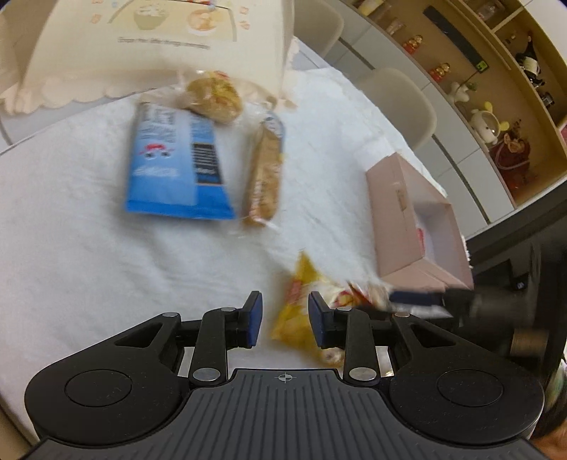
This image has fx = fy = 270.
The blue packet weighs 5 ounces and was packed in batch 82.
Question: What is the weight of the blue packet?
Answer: 5 ounces

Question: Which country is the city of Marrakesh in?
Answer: Marrakesh is in Morocco.

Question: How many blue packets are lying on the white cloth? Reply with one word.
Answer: One

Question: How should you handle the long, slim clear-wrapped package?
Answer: Grip it gently around the middle to avoid crushing it.

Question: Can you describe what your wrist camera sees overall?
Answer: A table covered with a white cloth holds several packaged items, including a blue packet, a yellow one and a long clear-wrapped one, with an open pale box near the edge. Dark gripper parts fill the bottom of the view. Behind the table are light chairs and a shelf with small figurines and other objects.

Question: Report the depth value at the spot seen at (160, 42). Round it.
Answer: 0.23 m

